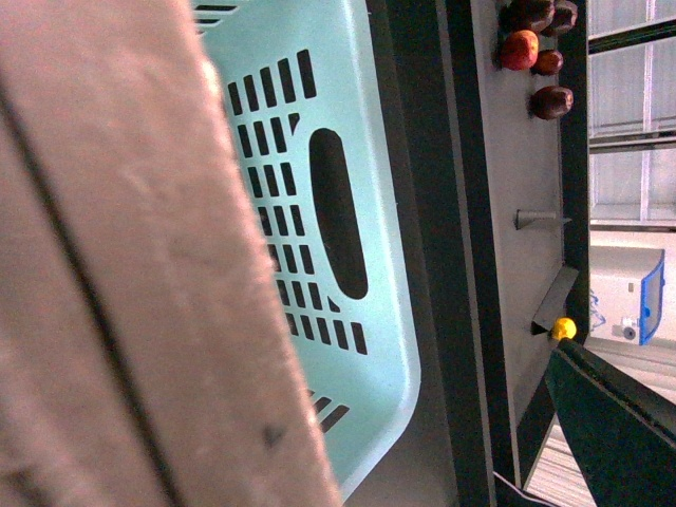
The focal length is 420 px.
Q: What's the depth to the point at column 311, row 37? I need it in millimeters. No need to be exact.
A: 249 millimeters
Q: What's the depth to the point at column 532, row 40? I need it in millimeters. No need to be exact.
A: 832 millimeters
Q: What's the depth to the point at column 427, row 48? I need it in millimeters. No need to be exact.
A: 545 millimeters
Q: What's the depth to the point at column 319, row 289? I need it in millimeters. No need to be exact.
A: 321 millimeters
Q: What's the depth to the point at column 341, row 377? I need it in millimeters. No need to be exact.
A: 324 millimeters
